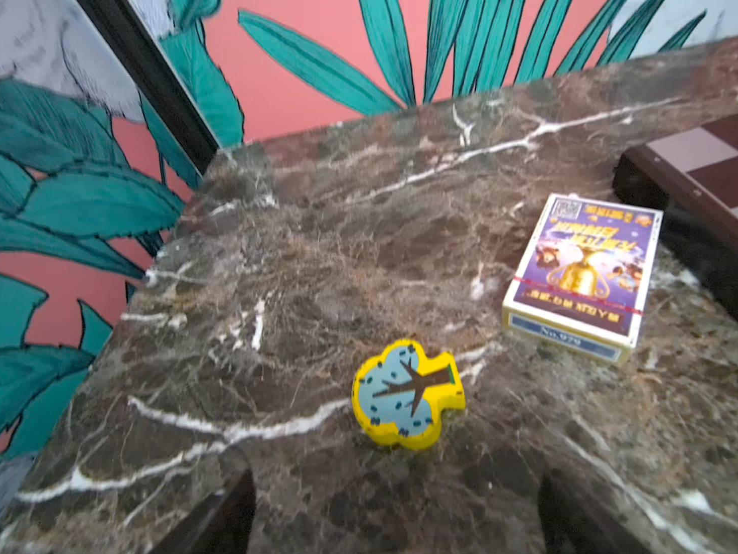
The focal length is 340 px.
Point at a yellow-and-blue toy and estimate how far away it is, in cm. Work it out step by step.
Pixel: (406, 401)
Edges: (370, 437), (441, 353)
Apparent span = sqrt((441 - 370)^2 + (437 - 353)^2) = 110 px
Real span: about 5.1 cm
Distance = focal length * real span / apparent span = 340 * 5.1 / 110 = 15.8 cm
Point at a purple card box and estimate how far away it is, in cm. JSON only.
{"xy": [581, 273], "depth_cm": 17.8}
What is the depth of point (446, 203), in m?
0.261
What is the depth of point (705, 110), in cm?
25.2
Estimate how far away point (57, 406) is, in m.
0.271
